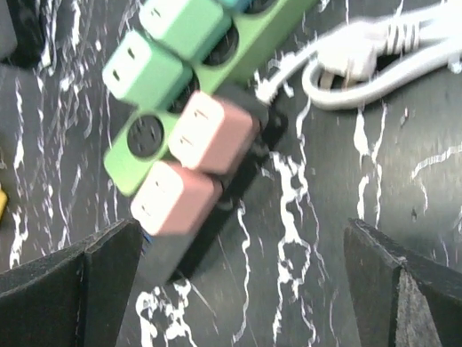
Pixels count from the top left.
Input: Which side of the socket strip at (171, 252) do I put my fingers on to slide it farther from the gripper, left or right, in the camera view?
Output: right
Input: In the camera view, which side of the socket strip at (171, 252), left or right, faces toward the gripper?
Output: right
